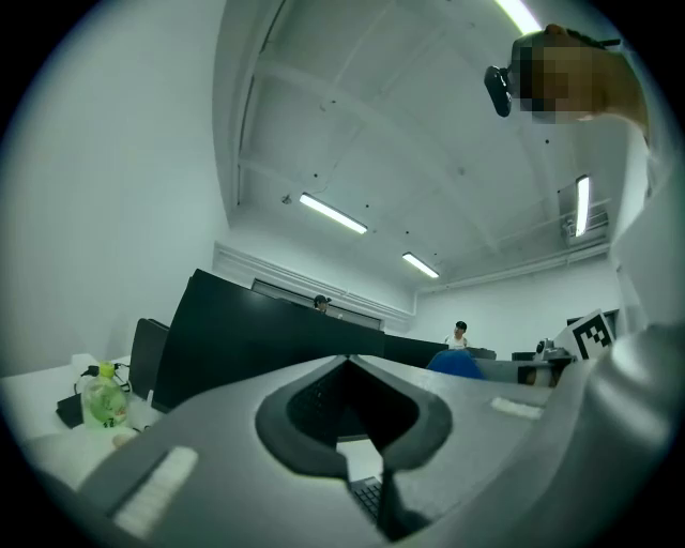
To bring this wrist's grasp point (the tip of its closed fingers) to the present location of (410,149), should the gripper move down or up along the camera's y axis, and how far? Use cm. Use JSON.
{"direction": "up", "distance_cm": 172.9}

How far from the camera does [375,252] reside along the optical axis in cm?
390.6

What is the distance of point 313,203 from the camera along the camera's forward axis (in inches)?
89.53

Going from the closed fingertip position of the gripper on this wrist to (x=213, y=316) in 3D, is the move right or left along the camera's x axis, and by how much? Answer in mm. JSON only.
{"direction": "left", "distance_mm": 285}

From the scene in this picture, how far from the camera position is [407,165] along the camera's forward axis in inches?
77.25

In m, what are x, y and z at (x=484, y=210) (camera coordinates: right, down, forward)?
(2.378, -1.092, 2.102)

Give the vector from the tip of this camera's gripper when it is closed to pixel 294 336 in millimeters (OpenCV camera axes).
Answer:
(-121, 92, 246)

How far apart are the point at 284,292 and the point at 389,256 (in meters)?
2.62

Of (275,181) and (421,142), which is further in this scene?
(275,181)

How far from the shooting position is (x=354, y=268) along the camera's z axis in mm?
3903

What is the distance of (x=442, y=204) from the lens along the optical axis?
7.747ft

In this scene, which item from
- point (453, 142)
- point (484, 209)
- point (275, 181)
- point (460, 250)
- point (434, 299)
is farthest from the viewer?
point (434, 299)

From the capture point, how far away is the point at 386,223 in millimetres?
3072

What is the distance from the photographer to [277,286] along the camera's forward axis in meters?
3.25

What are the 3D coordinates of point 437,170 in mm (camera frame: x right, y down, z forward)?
(1341, -1491, 1878)

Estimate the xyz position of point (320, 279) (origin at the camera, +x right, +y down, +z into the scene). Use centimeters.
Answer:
(-45.7, 10.1, 322.7)

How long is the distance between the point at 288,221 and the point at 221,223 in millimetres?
1450

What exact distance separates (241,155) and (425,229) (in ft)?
11.79

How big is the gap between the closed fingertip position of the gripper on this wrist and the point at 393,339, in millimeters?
944

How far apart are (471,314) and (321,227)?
3902 mm

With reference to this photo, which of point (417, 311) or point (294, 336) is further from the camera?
point (417, 311)

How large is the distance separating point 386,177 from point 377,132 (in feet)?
2.31

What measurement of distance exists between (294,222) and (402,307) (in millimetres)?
3568

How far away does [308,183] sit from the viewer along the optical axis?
8.447 feet

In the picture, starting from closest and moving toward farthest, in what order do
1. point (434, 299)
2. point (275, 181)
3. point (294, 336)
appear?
point (294, 336) < point (275, 181) < point (434, 299)

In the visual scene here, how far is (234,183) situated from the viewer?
7.798 feet

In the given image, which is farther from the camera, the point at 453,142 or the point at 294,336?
the point at 453,142
